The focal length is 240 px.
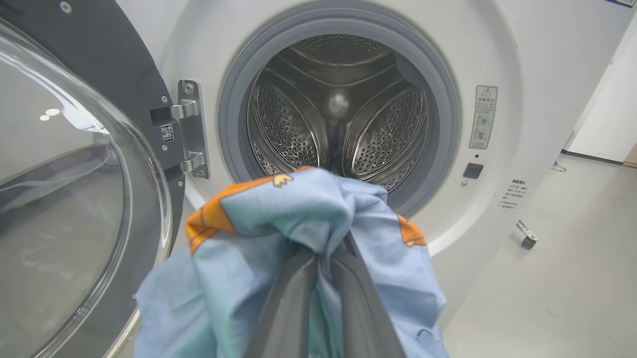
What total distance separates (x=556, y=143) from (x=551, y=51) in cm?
11.3

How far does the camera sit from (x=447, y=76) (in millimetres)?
284

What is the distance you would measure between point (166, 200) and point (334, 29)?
26.3 centimetres

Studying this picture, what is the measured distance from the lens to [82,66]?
191mm

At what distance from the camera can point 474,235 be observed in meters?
0.379

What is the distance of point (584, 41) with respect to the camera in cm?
24.5

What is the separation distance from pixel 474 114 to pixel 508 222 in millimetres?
181

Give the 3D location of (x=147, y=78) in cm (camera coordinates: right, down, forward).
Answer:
(-18.6, -12.1, 25.6)

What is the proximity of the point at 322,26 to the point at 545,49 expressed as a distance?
24.9cm

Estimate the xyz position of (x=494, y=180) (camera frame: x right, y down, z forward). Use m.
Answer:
(0.249, -0.012, 0.340)

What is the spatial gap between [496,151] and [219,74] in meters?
0.383

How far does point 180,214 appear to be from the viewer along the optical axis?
0.354 m

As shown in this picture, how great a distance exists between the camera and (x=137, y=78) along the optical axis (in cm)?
24.5

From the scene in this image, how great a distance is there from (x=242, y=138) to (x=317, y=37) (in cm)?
17.4

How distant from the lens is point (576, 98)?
0.895ft

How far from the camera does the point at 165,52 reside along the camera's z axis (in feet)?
0.962

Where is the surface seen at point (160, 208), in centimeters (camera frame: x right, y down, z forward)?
(-15.1, 1.8, 22.9)

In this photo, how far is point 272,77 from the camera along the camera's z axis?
34.4 cm
